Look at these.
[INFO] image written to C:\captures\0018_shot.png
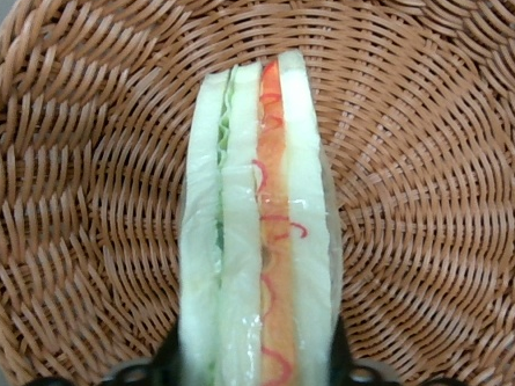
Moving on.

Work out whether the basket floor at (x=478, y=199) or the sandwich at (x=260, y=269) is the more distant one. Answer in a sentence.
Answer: The farther one is the basket floor.
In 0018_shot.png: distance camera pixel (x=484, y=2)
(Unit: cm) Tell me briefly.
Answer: Roughly 17.8 cm from the viewpoint.
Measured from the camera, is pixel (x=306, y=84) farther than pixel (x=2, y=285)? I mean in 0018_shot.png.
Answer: no
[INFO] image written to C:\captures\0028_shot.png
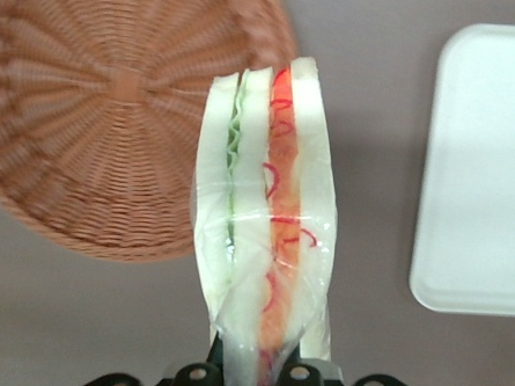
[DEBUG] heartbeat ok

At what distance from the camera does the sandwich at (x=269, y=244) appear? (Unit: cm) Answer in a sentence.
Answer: I'd estimate 14.5 cm.
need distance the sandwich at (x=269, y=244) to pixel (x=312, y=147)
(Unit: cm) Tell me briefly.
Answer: roughly 4.1 cm
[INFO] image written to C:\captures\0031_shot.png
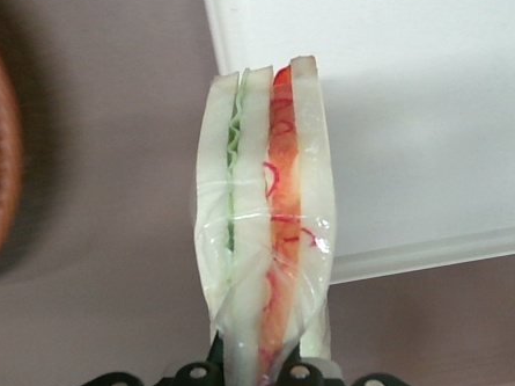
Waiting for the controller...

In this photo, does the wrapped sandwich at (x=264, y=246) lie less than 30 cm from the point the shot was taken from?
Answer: yes
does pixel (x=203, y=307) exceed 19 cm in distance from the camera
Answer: yes
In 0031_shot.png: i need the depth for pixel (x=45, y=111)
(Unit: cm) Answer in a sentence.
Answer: The depth is 32.5 cm.
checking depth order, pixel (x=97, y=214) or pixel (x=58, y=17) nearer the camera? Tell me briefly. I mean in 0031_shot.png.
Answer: Pixel (x=58, y=17), I think.
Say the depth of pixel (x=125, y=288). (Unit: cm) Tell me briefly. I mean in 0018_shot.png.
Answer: Around 24.0 cm.
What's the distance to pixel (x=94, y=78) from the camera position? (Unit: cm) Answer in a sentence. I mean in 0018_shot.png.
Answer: The depth is 21.1 cm.
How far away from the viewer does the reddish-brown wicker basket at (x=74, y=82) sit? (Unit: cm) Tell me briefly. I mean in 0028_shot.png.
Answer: Maybe 40.4 cm.
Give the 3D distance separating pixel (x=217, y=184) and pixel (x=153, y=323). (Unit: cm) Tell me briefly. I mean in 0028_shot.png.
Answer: Approximately 36.9 cm.
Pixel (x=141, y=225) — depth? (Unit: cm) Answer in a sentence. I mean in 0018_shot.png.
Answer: Its depth is about 23.4 cm.
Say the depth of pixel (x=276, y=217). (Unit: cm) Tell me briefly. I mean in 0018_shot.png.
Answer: 14.9 cm.
